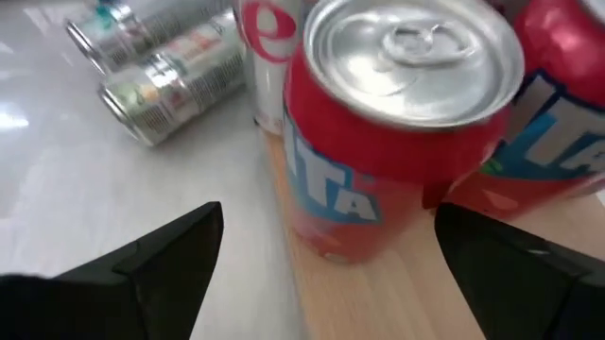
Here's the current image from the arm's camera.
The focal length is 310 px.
<question>I need to line up with the red Fanta can at pixel (397, 142). How far sideways (millimetres)? No need to be exact. Leave out the unit. Use signs: + is right.</question>
<answer>13</answer>
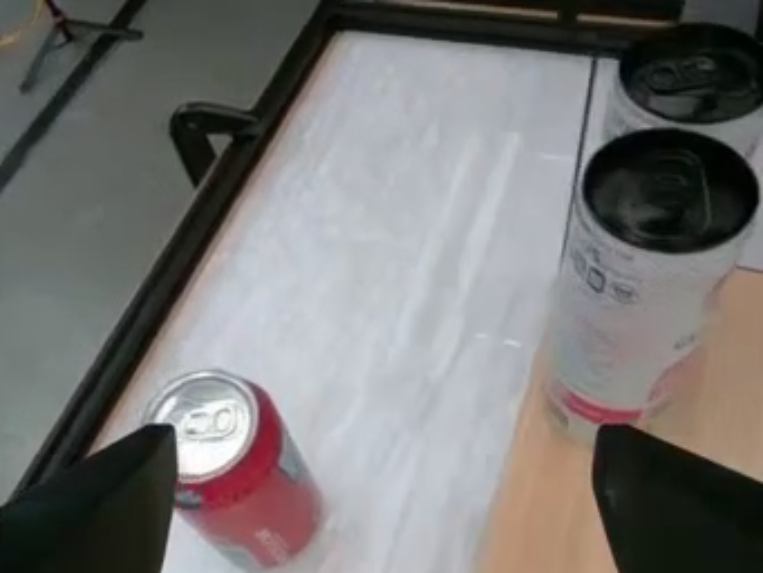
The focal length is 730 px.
<question>I need to line up with the red can at pixel (242, 466). How far sideways (millimetres)? No need to be exact. Leave out the unit. Count right as positive.</question>
<answer>-40</answer>
